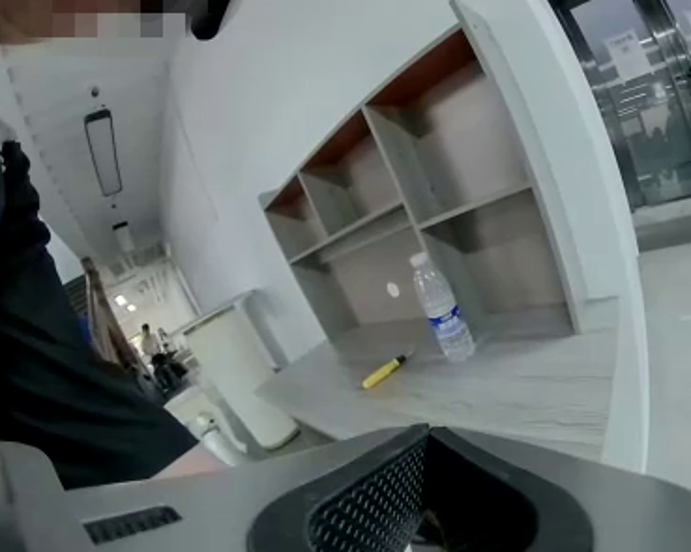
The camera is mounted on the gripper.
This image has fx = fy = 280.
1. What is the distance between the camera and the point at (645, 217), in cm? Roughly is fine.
180 centimeters
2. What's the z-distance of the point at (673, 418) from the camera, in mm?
554 millimeters
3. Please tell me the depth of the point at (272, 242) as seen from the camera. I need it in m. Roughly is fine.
1.36 meters
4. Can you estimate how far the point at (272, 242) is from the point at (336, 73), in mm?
821 millimeters
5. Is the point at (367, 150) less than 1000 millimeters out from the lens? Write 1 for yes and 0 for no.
1
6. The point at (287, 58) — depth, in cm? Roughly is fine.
82 centimeters
